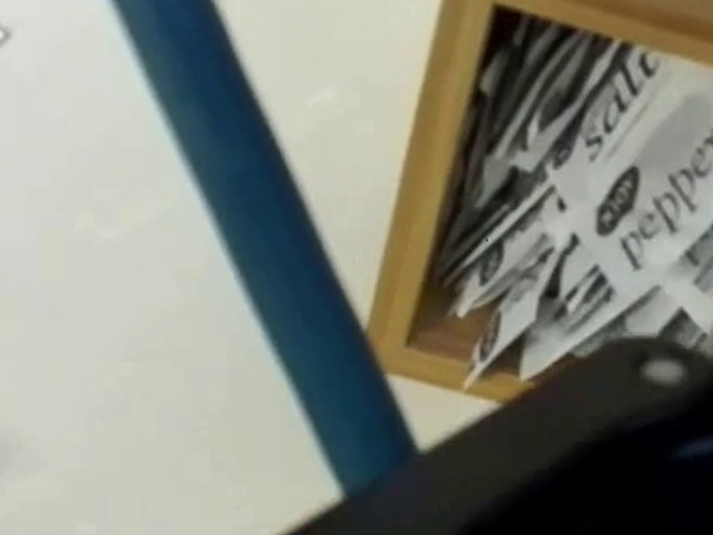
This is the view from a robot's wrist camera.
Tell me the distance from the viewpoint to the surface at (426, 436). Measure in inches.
13.3
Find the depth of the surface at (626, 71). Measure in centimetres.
20.2
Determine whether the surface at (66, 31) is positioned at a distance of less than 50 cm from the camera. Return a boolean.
True
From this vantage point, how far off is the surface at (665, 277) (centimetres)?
18.7
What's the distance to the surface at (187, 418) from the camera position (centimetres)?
35.4
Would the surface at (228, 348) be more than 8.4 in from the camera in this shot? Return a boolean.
True
